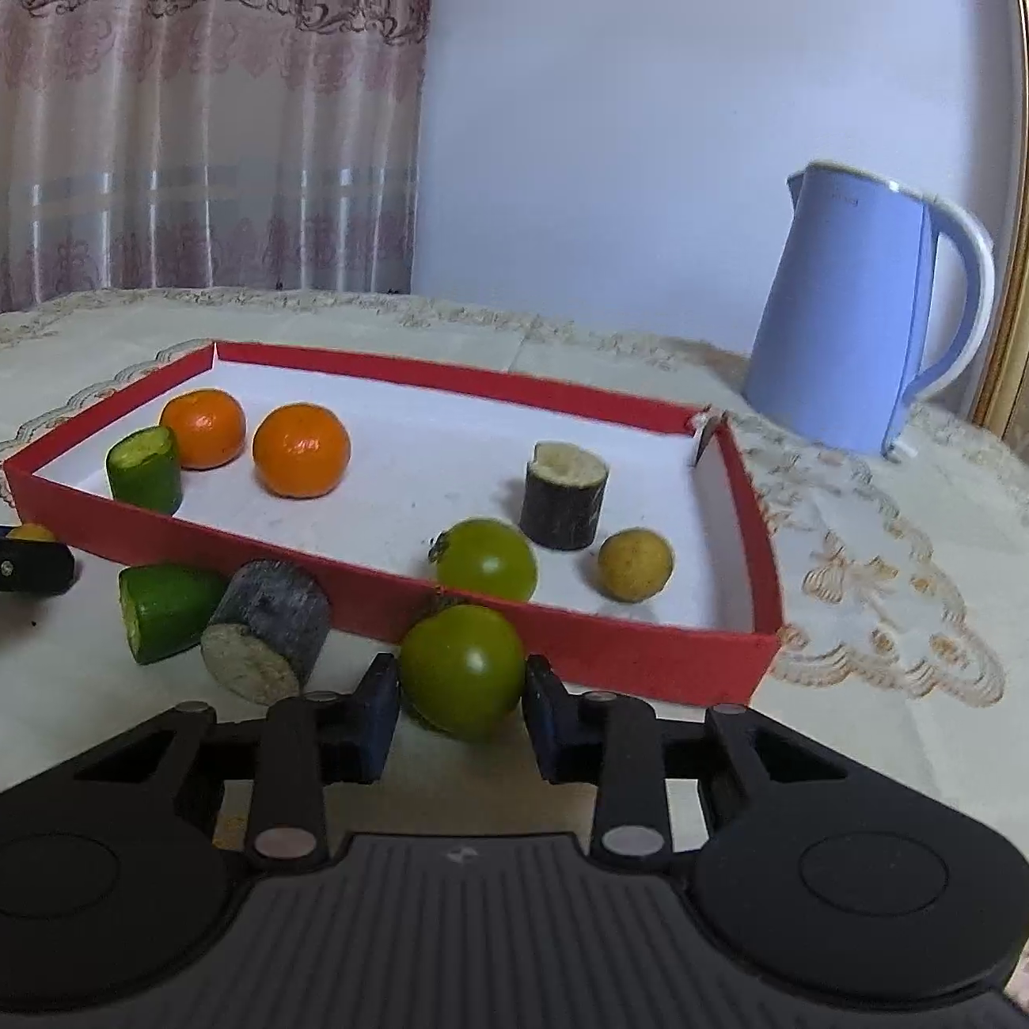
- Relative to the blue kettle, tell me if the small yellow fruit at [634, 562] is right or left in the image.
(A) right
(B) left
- B
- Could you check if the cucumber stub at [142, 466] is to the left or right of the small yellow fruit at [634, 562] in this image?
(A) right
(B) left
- B
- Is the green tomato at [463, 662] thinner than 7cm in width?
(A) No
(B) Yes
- B
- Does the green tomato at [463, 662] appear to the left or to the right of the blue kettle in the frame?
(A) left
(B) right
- A
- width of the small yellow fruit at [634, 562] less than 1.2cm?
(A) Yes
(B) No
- B
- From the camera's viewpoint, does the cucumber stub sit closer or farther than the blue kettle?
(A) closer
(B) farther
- A
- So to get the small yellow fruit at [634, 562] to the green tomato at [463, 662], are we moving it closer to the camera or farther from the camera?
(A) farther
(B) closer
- B
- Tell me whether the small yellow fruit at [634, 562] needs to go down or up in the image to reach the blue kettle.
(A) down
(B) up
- B
